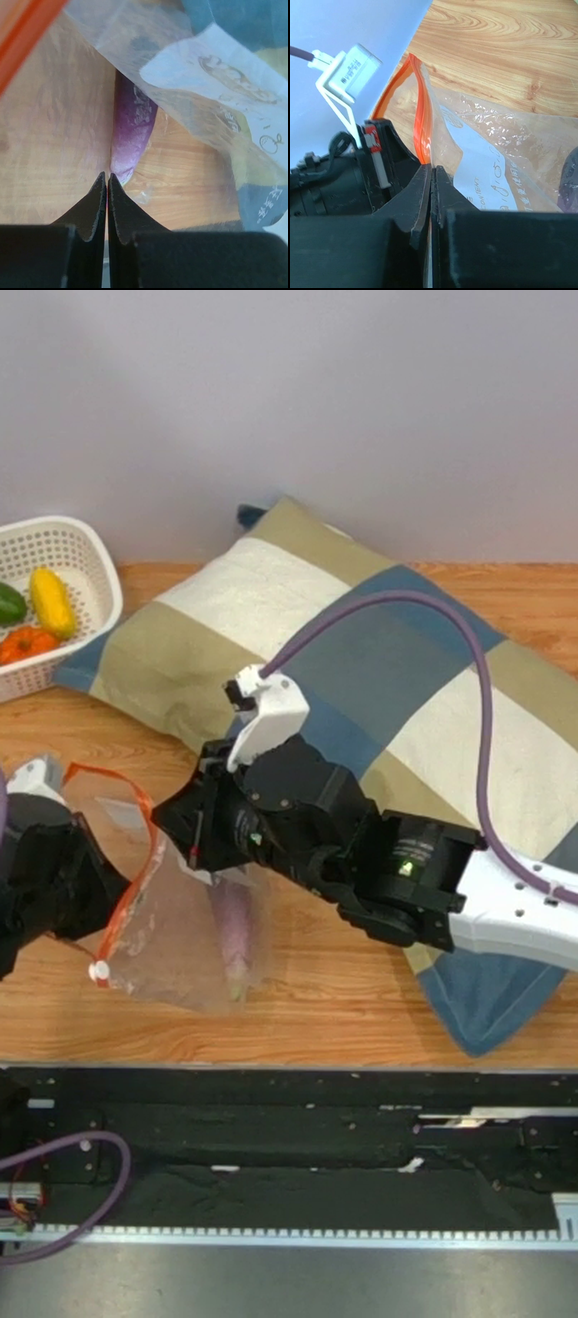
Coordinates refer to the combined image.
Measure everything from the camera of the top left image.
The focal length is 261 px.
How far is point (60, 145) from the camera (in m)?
0.27
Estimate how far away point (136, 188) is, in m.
0.34
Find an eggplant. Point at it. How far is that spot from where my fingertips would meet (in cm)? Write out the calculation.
Where the fingertips would meet: pixel (107, 179), depth ≈ 14.9 cm
Eggplant: pixel (132, 129), depth ≈ 26.2 cm
Ahead = object depth - fingertip depth = 26.2 - 14.9 = 11.3 cm
Right of the fingertips ≈ 2.5 cm
Down from the fingertips ≈ -3.6 cm
Total distance = √(ahead² + right² + down²) = √(11.3² + 2.5² + (-3.6)²) = 12.1 cm
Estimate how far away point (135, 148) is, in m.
0.27
